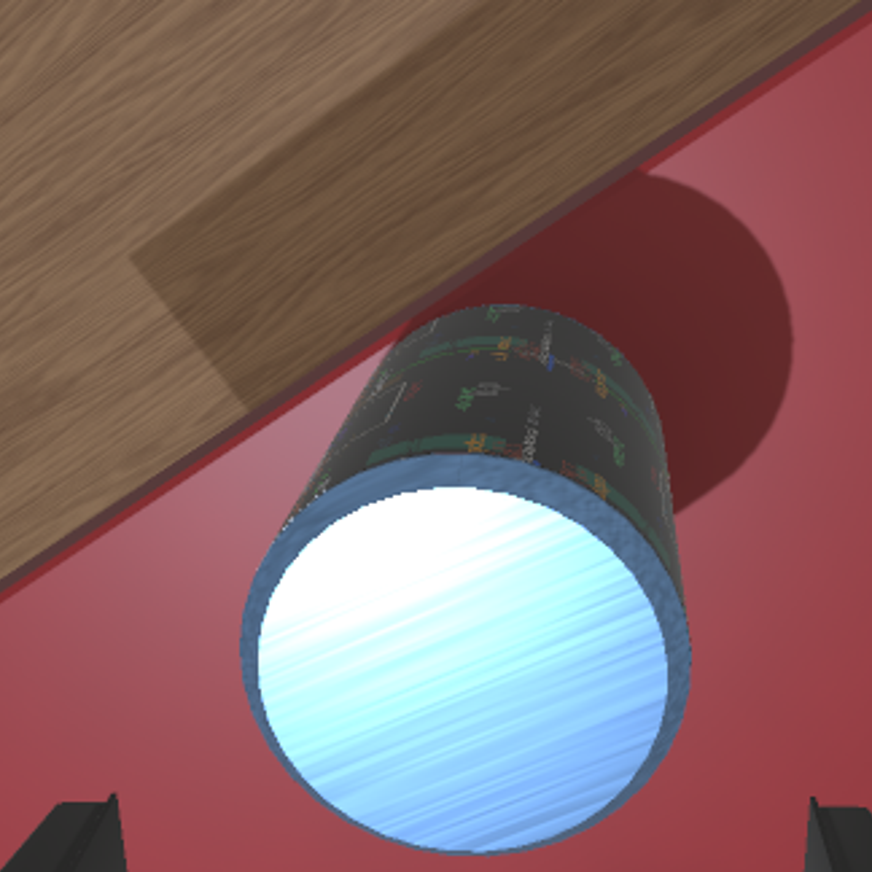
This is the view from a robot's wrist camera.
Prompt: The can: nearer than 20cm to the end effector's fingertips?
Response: yes

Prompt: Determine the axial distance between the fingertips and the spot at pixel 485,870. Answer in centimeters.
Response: 18.2

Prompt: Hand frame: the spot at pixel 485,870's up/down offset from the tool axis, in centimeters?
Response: 14.1 down

